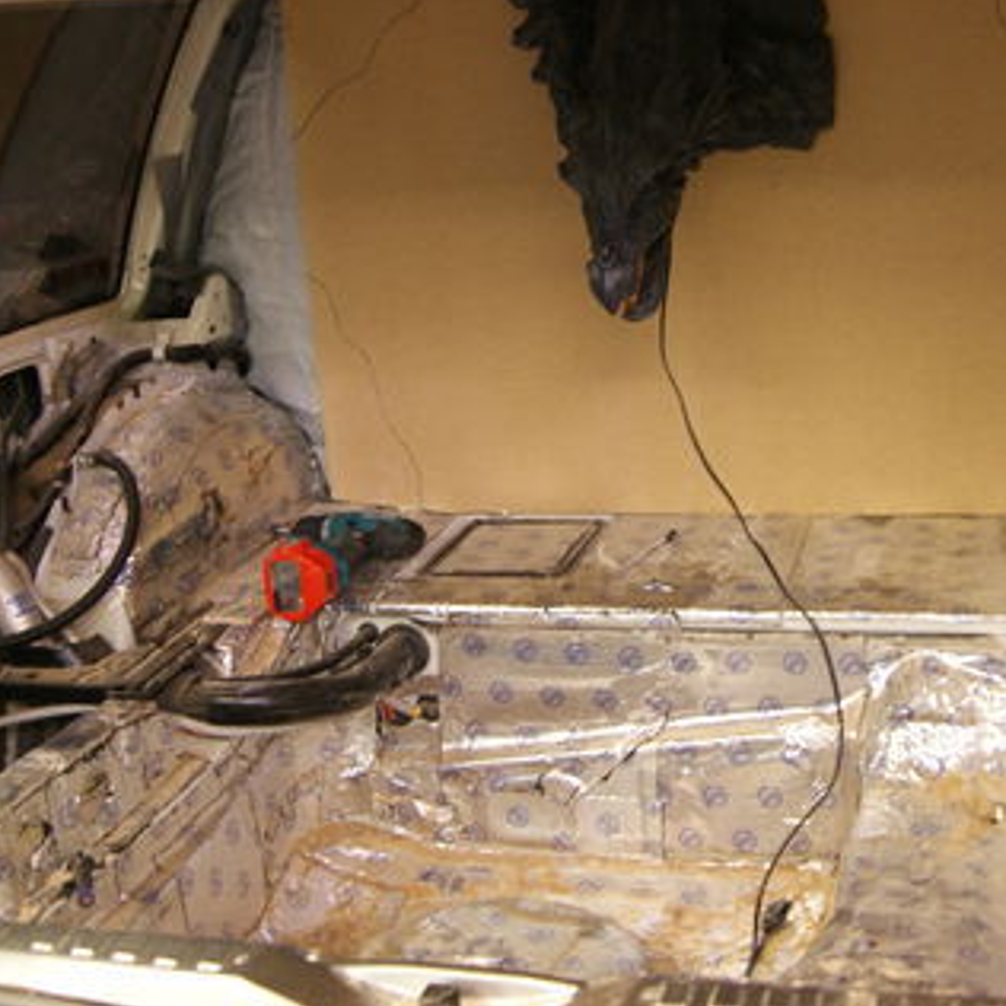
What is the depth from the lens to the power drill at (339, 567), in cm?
171.2
